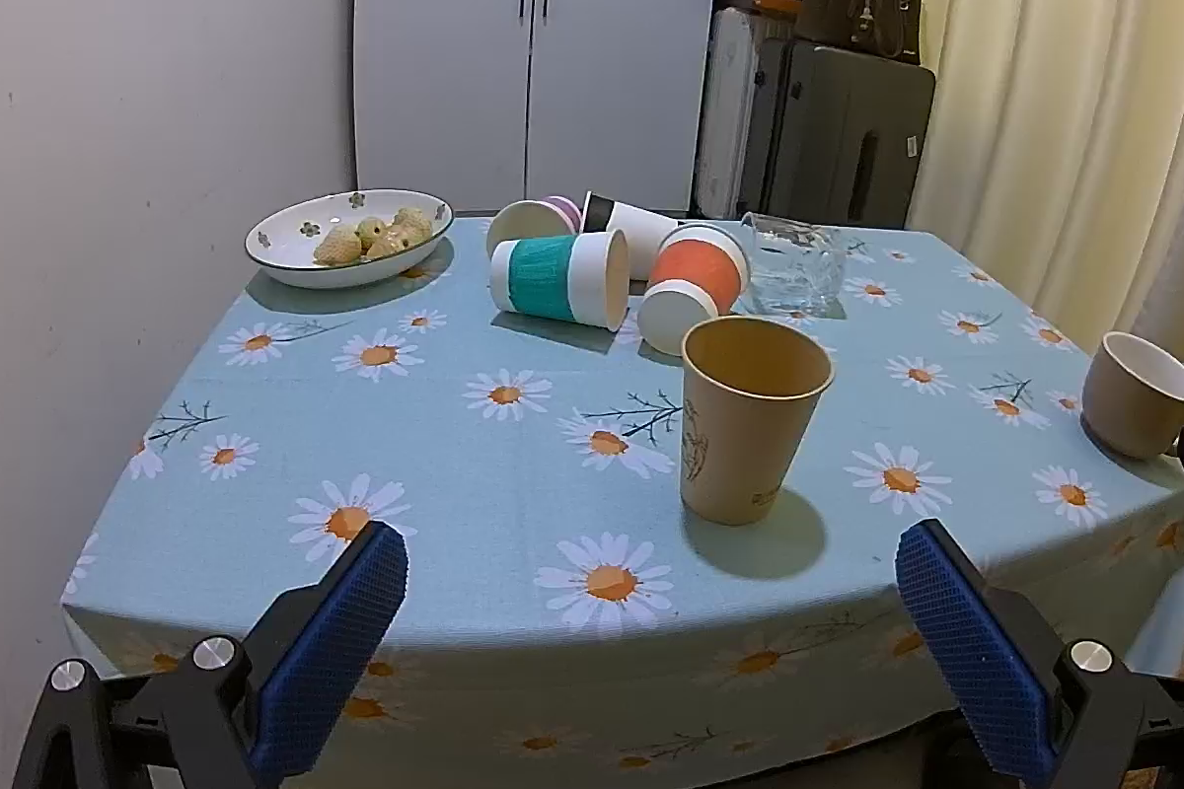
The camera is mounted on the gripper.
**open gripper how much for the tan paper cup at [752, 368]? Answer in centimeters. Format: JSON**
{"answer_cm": 5.7}

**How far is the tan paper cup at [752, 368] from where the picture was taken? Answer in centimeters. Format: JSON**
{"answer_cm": 30.7}

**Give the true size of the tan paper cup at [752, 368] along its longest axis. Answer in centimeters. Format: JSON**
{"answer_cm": 10.3}

